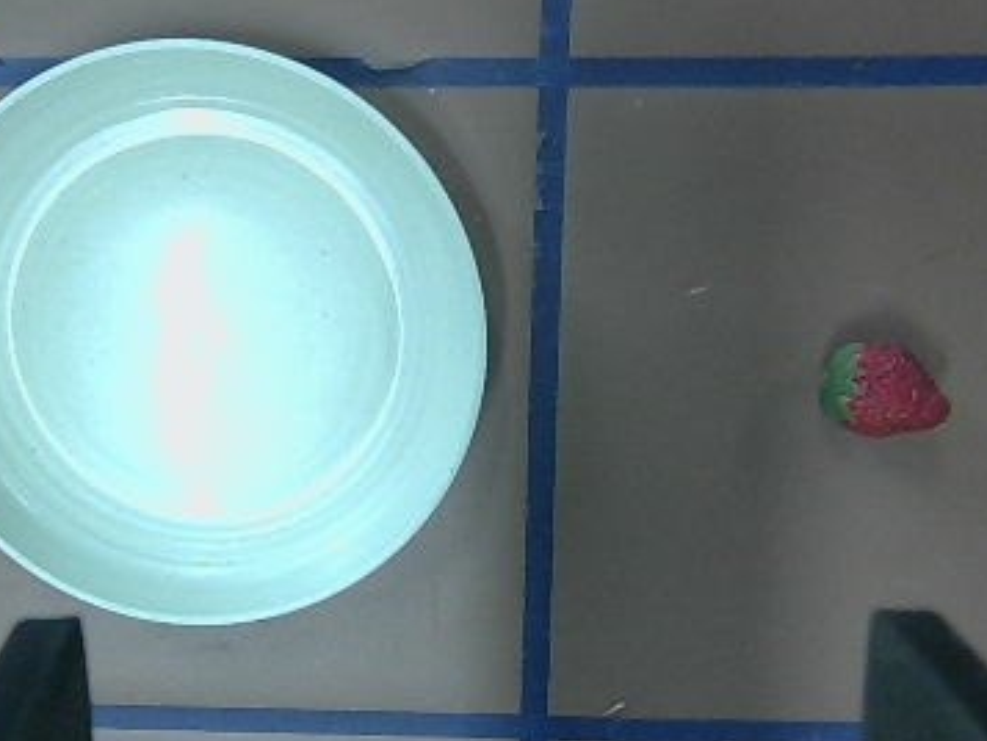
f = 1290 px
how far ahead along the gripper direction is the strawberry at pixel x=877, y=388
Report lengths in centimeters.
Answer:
~25.7 cm
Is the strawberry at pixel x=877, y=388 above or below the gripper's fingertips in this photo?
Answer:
Above
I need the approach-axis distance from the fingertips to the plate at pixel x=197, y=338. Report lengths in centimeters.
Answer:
~28.4 cm
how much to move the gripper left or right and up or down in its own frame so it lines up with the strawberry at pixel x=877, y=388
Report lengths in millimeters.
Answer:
Right 142 mm, down 33 mm
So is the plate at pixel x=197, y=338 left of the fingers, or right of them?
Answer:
Left
